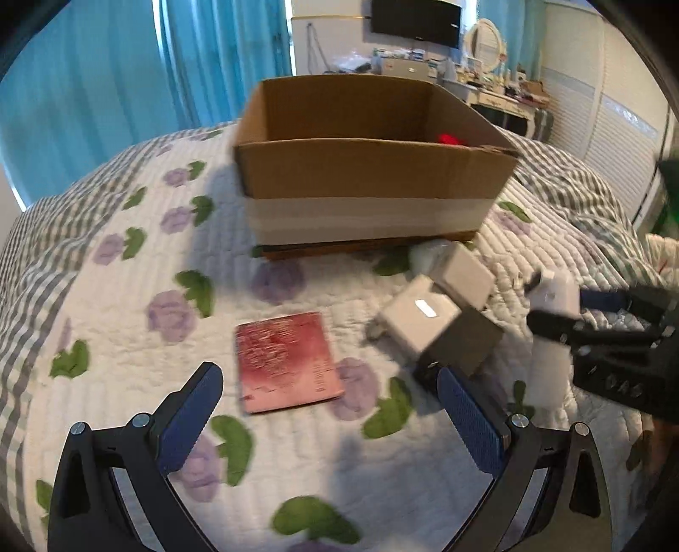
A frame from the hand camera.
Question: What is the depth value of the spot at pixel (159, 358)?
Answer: 6.3 inches

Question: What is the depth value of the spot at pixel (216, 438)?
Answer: 5.5 inches

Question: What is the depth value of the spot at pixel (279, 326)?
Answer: 7.7 inches

